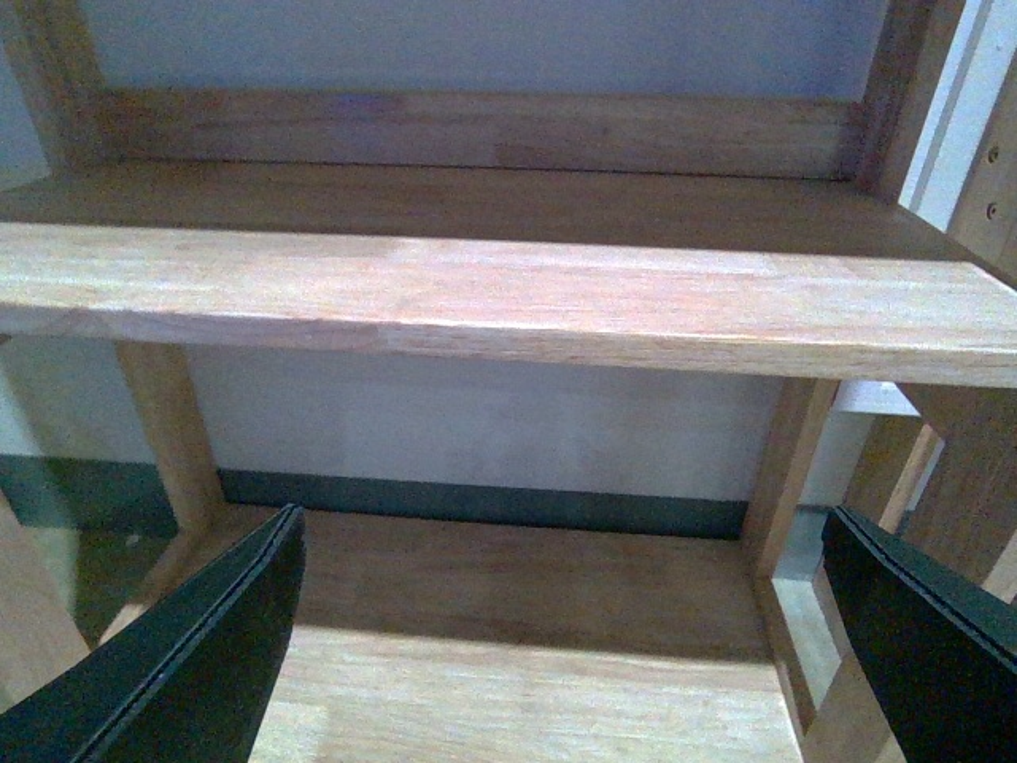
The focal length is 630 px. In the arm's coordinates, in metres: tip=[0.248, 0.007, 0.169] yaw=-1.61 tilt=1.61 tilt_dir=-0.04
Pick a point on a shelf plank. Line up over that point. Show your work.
Shelf plank: at (509, 294)
Where the gripper would land: (551, 732)
Offset right in the picture ≈ -0.009 m
Offset up in the picture ≈ 0.207 m
Picture right, in the arm's axes = (cos(yaw), sin(yaw)) = (cos(-1.61), sin(-1.61)) = (-0.039, -0.999)
Picture up, in the arm's axes = (-sin(yaw), cos(yaw)) = (0.999, -0.039)
Move = offset right * picture right + offset up * picture up = -0.009 * (-0.039, -0.999) + 0.207 * (0.999, -0.039) = (0.207, 0.001) m
New position = tip + move = (0.248, 0.007) + (0.207, 0.001) = (0.455, 0.008) m
Length of the move = sqrt(0.207^2 + 0.001^2) = 0.207 m
Lined up already (within 0.02 m)? 0.207 >= 0.02, so no
